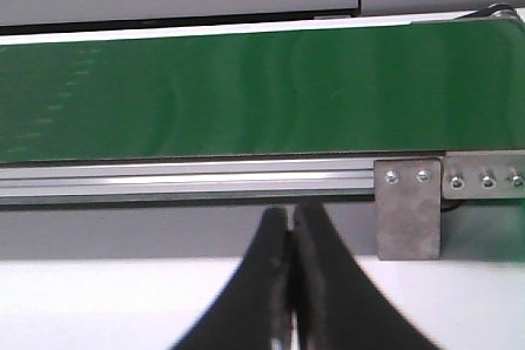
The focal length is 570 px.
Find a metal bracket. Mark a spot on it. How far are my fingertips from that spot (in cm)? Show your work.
Where the fingertips would meet: pixel (299, 248), depth ≈ 11.7 cm
Metal bracket: pixel (406, 183), depth ≈ 28.9 cm
Forward = object depth − fingertip depth = 28.9 − 11.7 = 17.2 cm
Right of the fingertips ≈ 5.5 cm
Down from the fingertips ≈ 1.4 cm
Distance = √(forward² + right² + down²) = √(17.2² + 5.5² + 1.4²) = 18.1 cm
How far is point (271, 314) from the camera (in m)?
0.076
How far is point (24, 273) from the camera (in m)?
0.344
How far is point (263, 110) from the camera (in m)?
0.331
